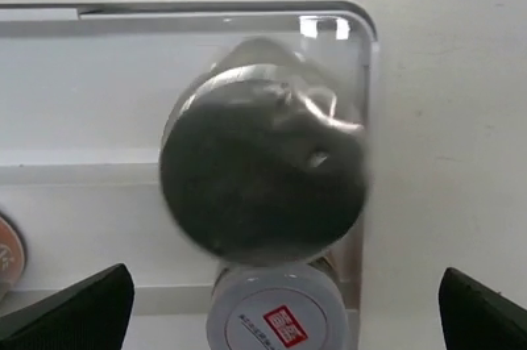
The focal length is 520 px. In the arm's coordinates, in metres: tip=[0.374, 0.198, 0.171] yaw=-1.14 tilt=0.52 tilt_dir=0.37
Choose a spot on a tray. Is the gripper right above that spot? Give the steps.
Tray: at (29, 109)
Where the gripper would land: (284, 273)
Error right in the image ≈ -0.136 m
Error up in the image ≈ 0.026 m
Image right, in the arm's axes = (cos(yaw), sin(yaw)) = (cos(-1.14), sin(-1.14)) = (0.418, -0.909)
Image up, in the arm's axes = (-sin(yaw), cos(yaw)) = (0.909, 0.418)
Move = error right × image right + error up × image up = -0.136 × (0.418, -0.909) + 0.026 × (0.909, 0.418) = (-0.033, 0.134) m
New position = tip + move = (0.374, 0.198) + (-0.033, 0.134) = (0.341, 0.332) m
Distance to move = √((-0.033)² + 0.134²) = 0.138 m
Lined up (within 0.02 m)? 0.138 ≥ 0.02, so no
